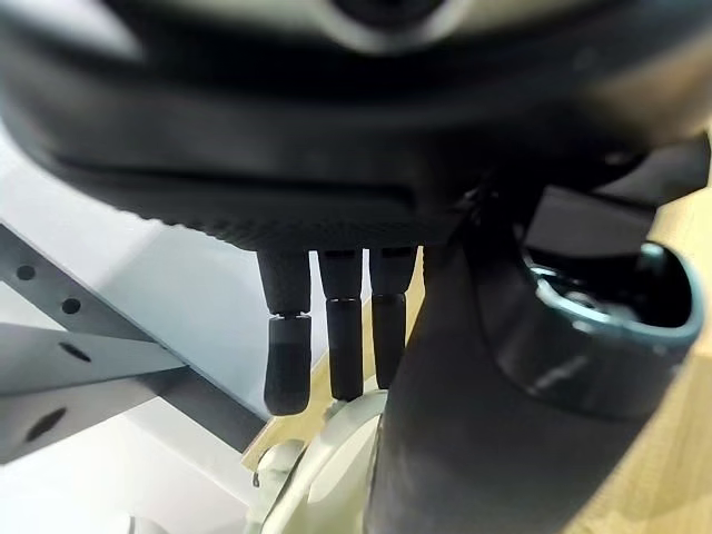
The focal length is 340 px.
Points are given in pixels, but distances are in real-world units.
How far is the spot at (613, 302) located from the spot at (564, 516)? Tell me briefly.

Straight line: 49 millimetres.

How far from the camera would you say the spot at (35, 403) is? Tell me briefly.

Somewhere near 104 millimetres.

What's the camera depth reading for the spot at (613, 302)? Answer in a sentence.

Its depth is about 55 millimetres.

